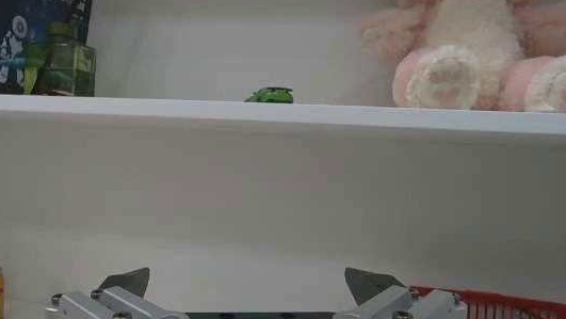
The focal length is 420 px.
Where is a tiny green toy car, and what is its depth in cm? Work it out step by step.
Location: (273, 94)
Edge pixels: (253, 95), (292, 95)
Apparent size = 292 - 253 = 39 px
True size ≈ 4.5 cm
Depth = focal length × true size / apparent size = 420 × 4.5 / 39 = 48.5 cm
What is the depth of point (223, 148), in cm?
66.7
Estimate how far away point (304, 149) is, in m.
0.639
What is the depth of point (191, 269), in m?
0.689
